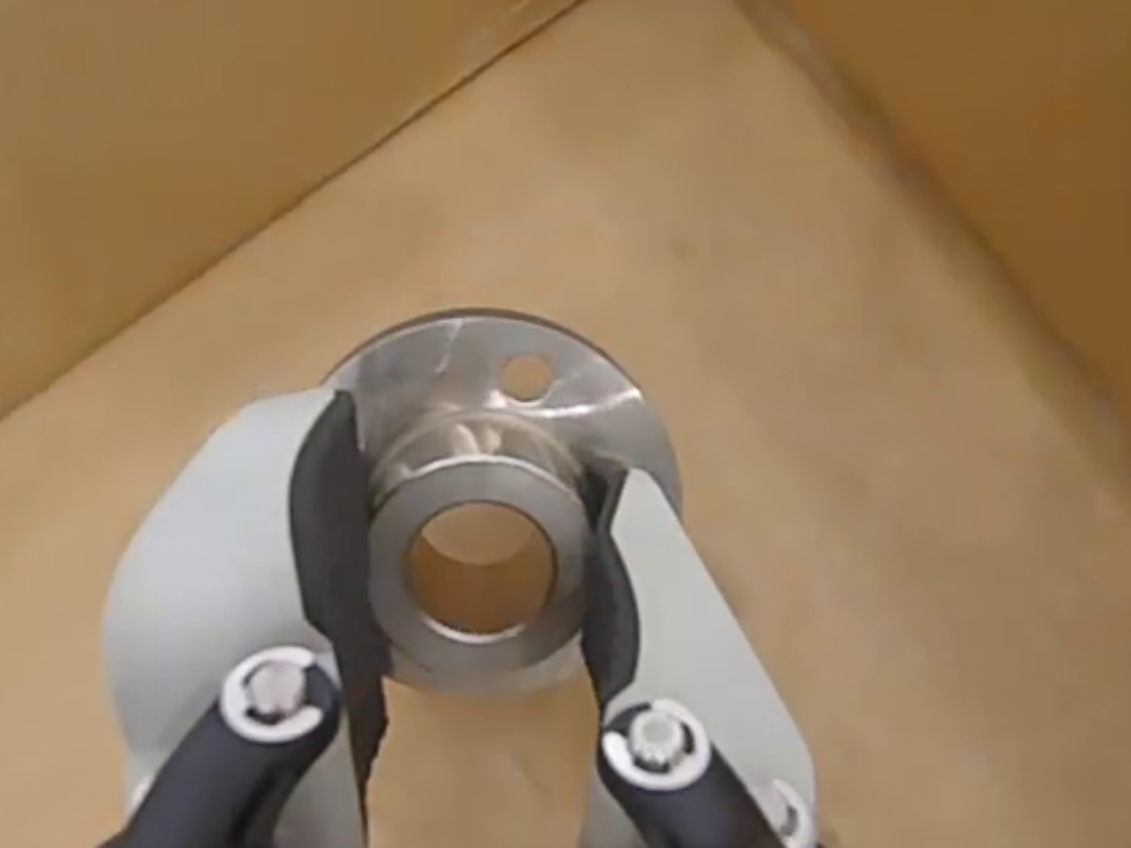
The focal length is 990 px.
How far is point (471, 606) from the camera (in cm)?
13.6
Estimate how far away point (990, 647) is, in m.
0.15
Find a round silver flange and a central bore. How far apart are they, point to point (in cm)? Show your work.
Round silver flange: pixel (493, 421), depth ≈ 12.7 cm
Central bore: pixel (475, 565), depth ≈ 13.5 cm
Difference in the image plane ≈ 1.9 cm
Depth difference = 13.5 − 12.7 = 0.8 cm
Distance = √(difference in the image plane² + depth difference²) = √(1.9² + 0.8²) = 2.1 cm
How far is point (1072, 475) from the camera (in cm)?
15.1
